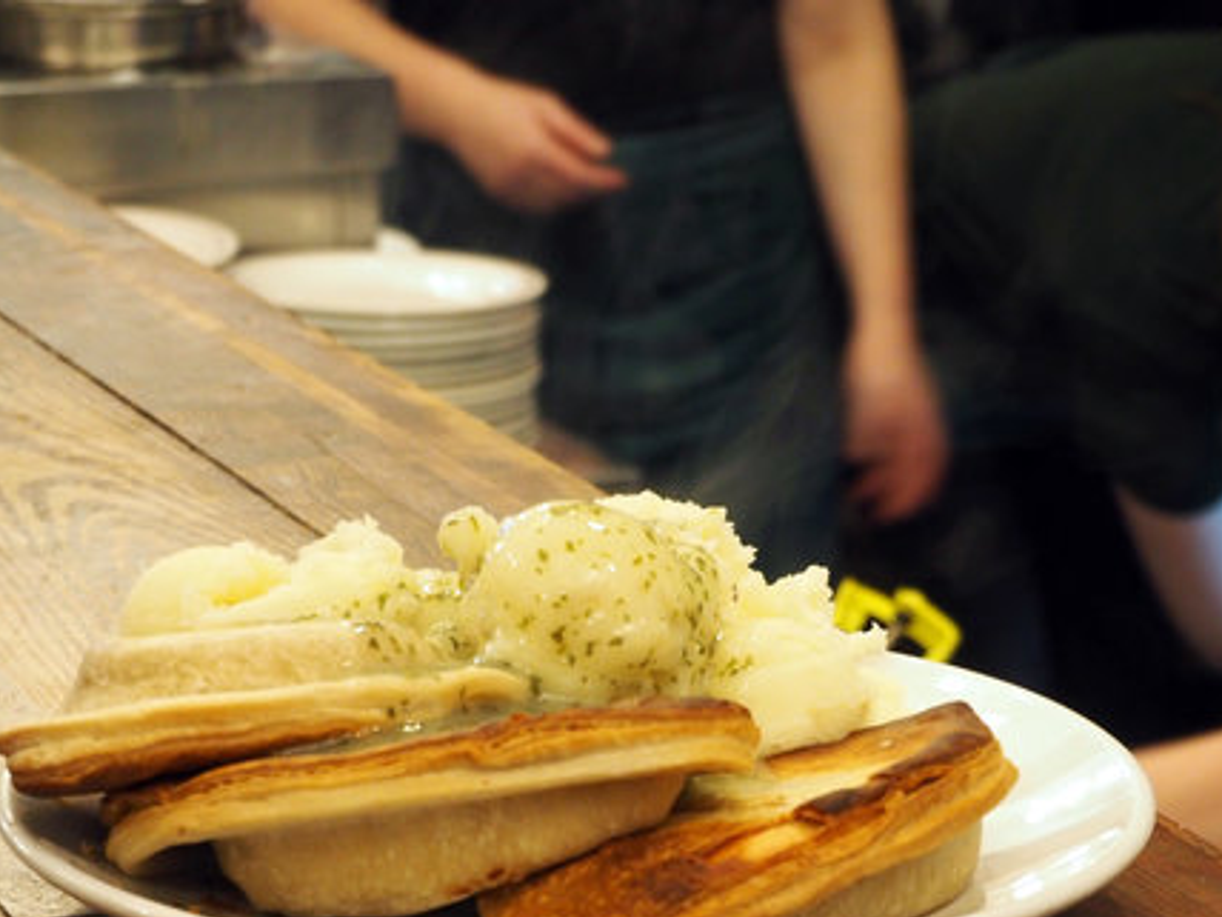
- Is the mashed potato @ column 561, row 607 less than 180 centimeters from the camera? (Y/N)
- Y
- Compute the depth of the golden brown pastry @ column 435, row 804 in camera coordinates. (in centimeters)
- 80.8 centimeters
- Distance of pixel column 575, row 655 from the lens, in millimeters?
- 853 millimeters
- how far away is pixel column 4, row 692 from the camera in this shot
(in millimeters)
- 1047 millimeters
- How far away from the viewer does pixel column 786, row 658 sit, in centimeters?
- 89.2 centimeters
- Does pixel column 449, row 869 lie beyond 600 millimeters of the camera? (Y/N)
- Y
